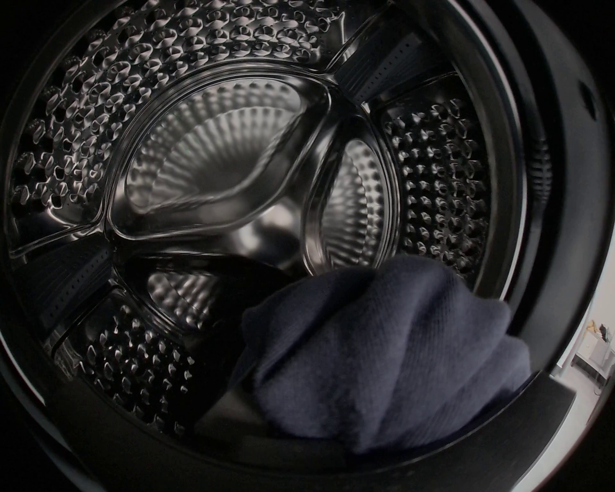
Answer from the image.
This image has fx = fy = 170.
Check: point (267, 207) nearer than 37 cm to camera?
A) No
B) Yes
B)
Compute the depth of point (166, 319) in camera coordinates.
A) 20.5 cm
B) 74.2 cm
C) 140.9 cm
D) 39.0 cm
A)
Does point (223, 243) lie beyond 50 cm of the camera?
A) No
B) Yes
A)
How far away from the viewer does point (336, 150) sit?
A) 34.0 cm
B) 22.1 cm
B)
